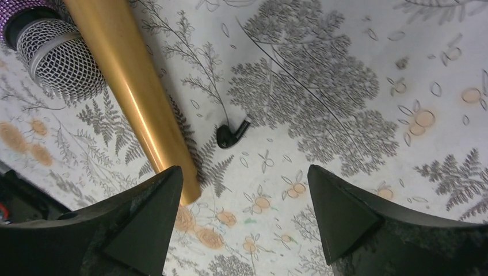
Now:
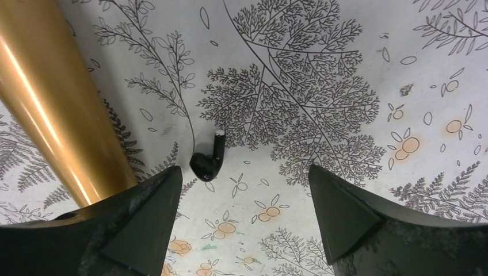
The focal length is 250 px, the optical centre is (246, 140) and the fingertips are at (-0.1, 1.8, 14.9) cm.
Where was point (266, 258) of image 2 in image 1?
[301, 238]
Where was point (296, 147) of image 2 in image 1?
[308, 125]
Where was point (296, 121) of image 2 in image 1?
[304, 101]
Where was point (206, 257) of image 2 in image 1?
[249, 231]
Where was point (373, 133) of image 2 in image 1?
[379, 108]
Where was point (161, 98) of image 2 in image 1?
[203, 90]
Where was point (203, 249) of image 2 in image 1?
[245, 222]
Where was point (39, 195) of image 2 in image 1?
[136, 167]
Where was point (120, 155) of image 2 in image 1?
[179, 137]
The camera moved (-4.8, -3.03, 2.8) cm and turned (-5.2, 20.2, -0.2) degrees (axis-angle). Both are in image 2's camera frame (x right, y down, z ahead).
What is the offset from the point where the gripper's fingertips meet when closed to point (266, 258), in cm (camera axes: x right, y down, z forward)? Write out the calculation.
Match in image 1: (301, 238)
Lens distortion: small
Corrected for the turn = (301, 238) rotated by (5.2, -20.2, 0.2) degrees = (211, 211)
Shift in x = 211 - 266 = -55 px
Pixels from centre = 211 - 246 = -35 px
Depth = (focal length · move right - pixels from centre · move ahead) / shift = (250 · (-4.8) - (-35) · 2.8) / (-55) = (-1200 - (-98)) / (-55) = -1102 / (-55) = 20.0 cm
Right of the camera = (x - centre x) · depth / focal length = (266 - 246) · 20.0 / 250 = 1.6 cm
Down from the camera = (y - centre y) · depth / focal length = (258 - 140) · 20.0 / 250 = 9.4 cm
Offset = (right, down, depth) - fingertips = (1.6, 9.4, 20.0) - (-0.1, 1.8, 14.9) = (1.7, 7.6, 5.1) cm
Would the fingertips close on that exact spot? no
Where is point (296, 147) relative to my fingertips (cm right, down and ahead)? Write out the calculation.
Match in image 1: (308, 125)
Lens distortion: small
Corrected for the turn = (308, 125) rotated by (5.2, -20.2, 0.2) degrees = (219, 103)
Shift in x = 219 - 296 = -77 px
Pixels from centre = 219 - 246 = -27 px
Depth = (focal length · move right - pixels from centre · move ahead) / shift = (250 · (-4.8) - (-27) · 2.8) / (-77) = (-1200 - (-75.6)) / (-77) = -1124.4 / (-77) = 14.6 cm
Right of the camera = (x - centre x) · depth / focal length = (296 - 246) · 14.6 / 250 = 2.9 cm
Down from the camera = (y - centre y) · depth / focal length = (147 - 140) · 14.6 / 250 = 0.4 cm
Offset = (right, down, depth) - fingertips = (2.9, 0.4, 14.6) - (-0.1, 1.8, 14.9) = (3.0, -1.4, -0.3) cm
Would the fingertips close on that exact spot? maybe
